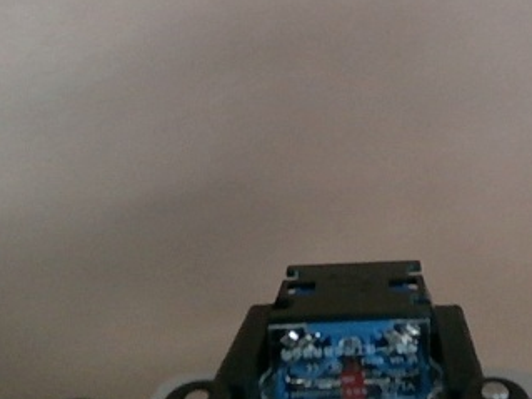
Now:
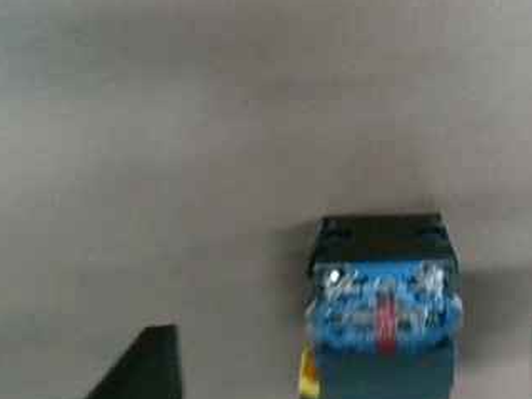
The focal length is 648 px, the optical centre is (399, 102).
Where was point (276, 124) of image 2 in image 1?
out of view
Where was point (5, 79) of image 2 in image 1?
out of view
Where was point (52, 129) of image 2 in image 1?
out of view
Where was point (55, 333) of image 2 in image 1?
out of view
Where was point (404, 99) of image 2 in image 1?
out of view
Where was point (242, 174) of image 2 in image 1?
out of view
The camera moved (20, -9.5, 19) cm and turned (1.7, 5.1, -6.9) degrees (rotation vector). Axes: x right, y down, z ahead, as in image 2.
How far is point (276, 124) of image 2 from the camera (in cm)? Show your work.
In image 1: out of view, so can't triangulate
Depth ≈ 16.0 cm
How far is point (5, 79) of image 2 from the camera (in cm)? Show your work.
In image 1: out of view, so can't triangulate
Depth ≈ 15.4 cm
